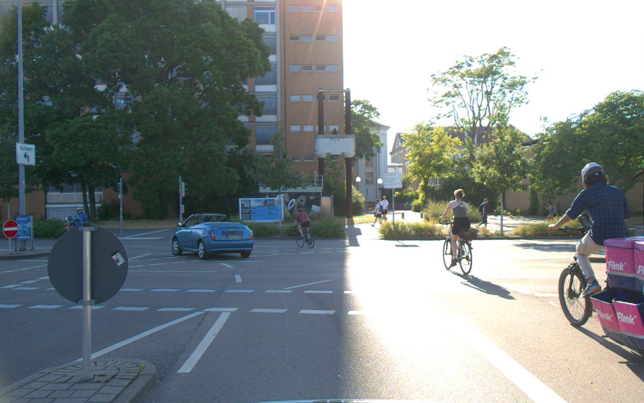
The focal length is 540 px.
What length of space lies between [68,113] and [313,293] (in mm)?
34741

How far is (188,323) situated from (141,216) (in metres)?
49.9

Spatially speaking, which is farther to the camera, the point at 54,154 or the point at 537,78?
the point at 537,78

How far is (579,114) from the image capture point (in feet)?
117

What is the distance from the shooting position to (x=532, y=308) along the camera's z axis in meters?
7.52

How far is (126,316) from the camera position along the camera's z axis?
23.7 ft

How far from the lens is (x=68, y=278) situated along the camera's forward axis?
4195 mm

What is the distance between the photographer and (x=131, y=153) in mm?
38536

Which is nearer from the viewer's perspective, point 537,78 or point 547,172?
point 547,172

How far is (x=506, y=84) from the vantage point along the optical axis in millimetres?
60721

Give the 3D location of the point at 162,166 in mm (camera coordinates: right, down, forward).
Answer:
(-12097, -2222, 39689)

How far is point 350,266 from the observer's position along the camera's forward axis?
1347cm

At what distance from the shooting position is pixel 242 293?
9087 mm

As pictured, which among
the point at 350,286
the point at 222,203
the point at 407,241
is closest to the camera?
the point at 350,286

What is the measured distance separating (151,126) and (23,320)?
111 ft

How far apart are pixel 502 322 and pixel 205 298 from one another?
4659 mm

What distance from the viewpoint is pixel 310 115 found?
68.6 metres

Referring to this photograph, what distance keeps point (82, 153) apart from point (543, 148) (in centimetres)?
3132

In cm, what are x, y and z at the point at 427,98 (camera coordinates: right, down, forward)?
(1073, -1012, 5770)

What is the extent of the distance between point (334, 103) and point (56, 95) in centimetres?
3485

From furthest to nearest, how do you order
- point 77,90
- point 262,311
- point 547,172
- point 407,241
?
point 77,90
point 547,172
point 407,241
point 262,311

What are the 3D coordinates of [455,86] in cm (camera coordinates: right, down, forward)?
(1403, -1163, 5907)
